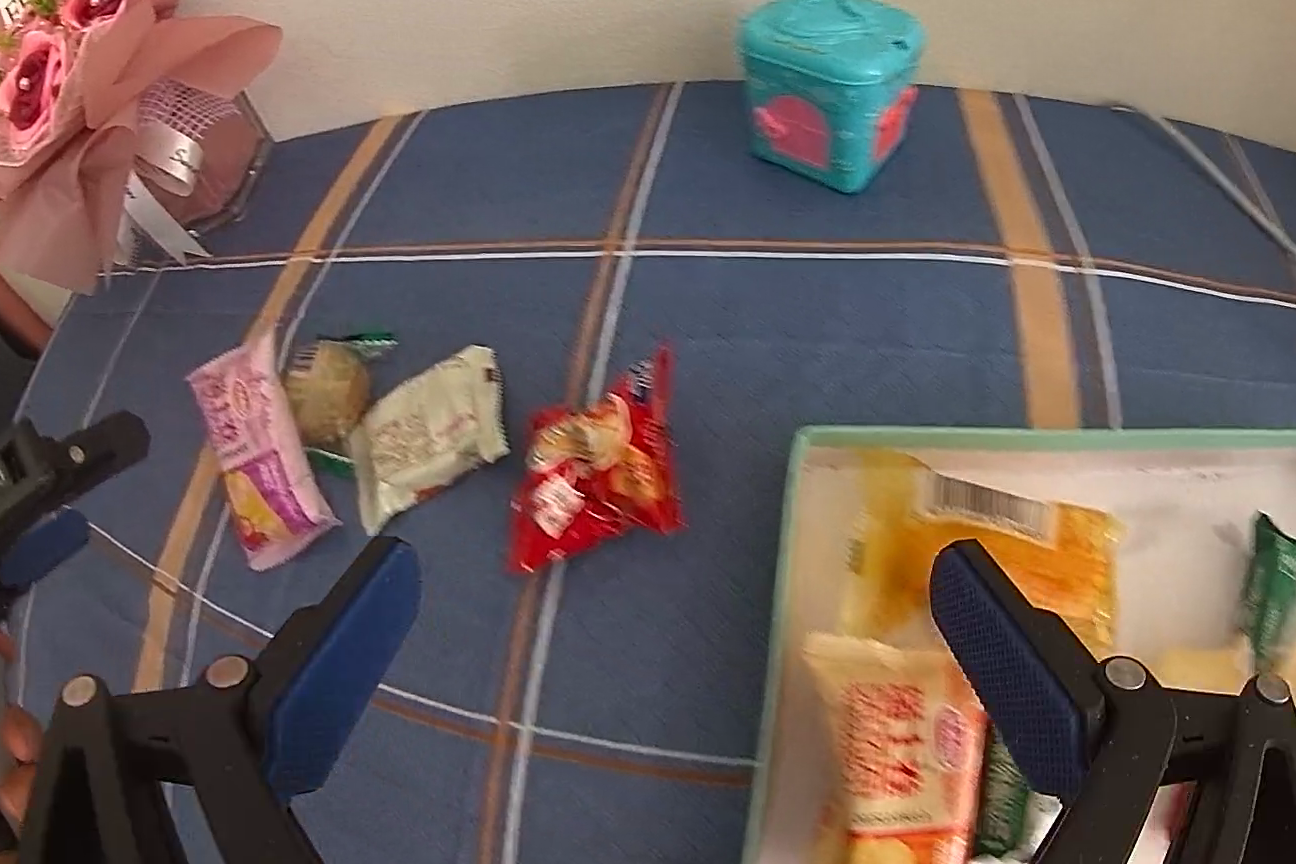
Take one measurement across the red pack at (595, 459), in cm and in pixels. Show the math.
Physical span ≈ 5.2 cm
Opposite edges: (526, 465), (672, 454)
Span in the image = √((672 - 526)² + (465 - 454)²) = 146 px
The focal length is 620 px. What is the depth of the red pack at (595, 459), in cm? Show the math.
Depth = focal length · physical span / span in the image = 620 · 5.2 / 146 = 22.1 cm
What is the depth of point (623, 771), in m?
0.184
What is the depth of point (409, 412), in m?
0.256
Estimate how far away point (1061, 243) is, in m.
0.267
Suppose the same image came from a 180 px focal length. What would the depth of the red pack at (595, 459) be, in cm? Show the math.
Depth = focal length · physical span / span in the image = 180 · 5.2 / 146 = 6.4 cm
